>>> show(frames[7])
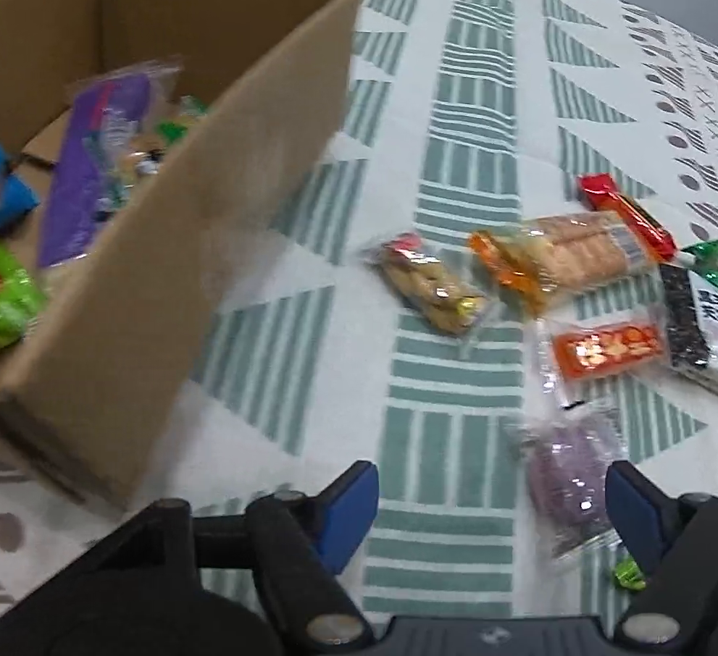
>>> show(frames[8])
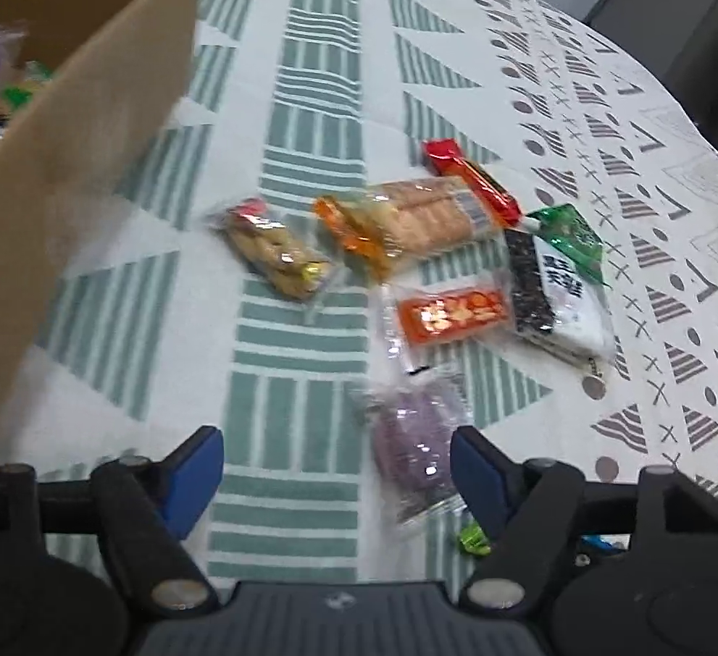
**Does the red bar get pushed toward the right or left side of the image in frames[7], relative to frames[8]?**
right

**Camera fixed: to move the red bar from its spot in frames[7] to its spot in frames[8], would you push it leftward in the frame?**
yes

